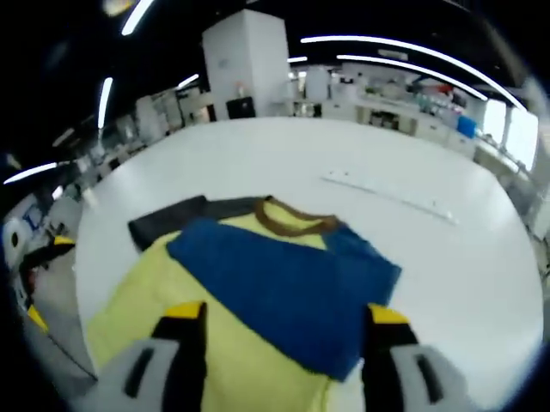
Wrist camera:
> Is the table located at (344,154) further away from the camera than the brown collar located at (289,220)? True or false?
True
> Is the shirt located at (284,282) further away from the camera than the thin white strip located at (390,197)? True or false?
False
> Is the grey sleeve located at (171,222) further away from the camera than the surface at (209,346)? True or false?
True
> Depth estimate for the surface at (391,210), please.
Somewhere near 27.4 centimeters.
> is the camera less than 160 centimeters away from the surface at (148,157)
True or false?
True
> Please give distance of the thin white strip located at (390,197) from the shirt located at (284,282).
My estimate is 25.8 centimeters.
